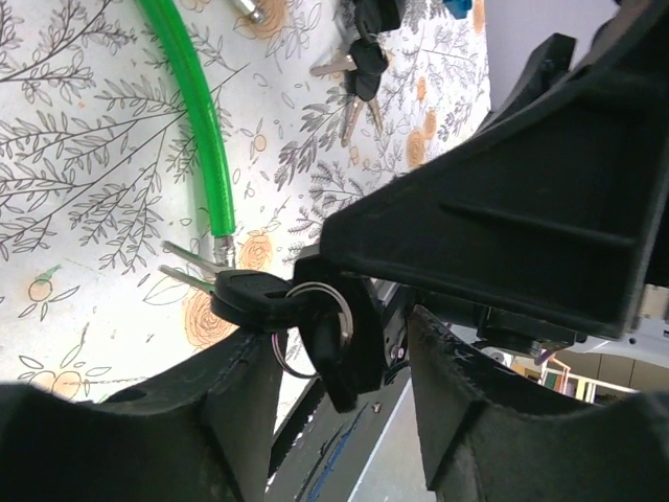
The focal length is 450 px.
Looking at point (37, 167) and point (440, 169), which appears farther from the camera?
point (37, 167)

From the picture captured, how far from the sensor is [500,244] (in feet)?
0.389

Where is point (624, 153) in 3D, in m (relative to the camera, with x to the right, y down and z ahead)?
(0.075, -0.025, 0.113)

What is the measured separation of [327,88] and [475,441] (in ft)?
0.892

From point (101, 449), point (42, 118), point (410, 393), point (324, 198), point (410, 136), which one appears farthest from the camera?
point (410, 393)

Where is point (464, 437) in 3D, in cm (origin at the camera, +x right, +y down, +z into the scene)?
(2.2, 3.1, 7.3)

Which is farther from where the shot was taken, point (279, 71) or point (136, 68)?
point (279, 71)

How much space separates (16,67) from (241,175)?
110mm

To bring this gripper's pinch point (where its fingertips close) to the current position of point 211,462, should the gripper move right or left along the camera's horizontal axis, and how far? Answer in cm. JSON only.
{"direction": "left", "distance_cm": 2.3}

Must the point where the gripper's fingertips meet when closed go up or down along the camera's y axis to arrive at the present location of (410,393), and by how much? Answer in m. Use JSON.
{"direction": "down", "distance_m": 0.136}

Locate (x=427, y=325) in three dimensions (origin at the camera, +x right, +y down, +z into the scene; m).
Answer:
(0.025, 0.020, 0.118)

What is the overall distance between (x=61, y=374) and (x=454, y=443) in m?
0.167

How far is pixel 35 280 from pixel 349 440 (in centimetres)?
29.2

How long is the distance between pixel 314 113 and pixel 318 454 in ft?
0.836

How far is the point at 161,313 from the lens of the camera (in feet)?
0.712

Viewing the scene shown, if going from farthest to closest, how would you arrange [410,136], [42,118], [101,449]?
[410,136], [42,118], [101,449]

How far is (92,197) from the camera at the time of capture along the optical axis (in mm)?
183

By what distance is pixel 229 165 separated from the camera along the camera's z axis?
0.240 m

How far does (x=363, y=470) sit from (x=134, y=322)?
29.7cm

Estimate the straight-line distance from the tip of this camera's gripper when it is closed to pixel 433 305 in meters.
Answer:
0.296

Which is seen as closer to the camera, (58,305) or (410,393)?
(58,305)

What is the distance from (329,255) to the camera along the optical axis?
122 millimetres

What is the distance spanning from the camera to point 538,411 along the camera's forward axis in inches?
2.47

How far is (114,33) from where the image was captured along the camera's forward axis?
181mm

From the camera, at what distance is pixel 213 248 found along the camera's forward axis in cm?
23.8

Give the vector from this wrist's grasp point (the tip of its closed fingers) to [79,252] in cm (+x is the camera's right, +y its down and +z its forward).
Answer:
(-10.5, -2.0, 3.3)

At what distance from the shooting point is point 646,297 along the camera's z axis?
0.113 m
